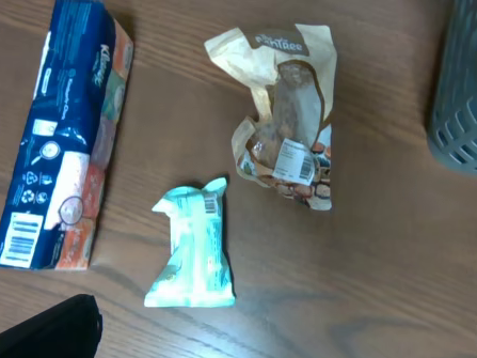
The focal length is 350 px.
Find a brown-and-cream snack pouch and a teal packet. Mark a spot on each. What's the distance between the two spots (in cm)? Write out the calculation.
Brown-and-cream snack pouch: pixel (281, 62), depth ≈ 35.5 cm
Teal packet: pixel (193, 284), depth ≈ 33.1 cm
Difference across the image ≈ 23.7 cm
Depth difference = 35.5 − 33.1 = 2.4 cm
Straight-line distance = √(difference across the image² + depth difference²) = √(23.7² + 2.4²) = 23.8 cm
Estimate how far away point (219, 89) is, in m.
0.404
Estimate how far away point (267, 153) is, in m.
0.342
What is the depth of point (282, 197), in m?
0.381
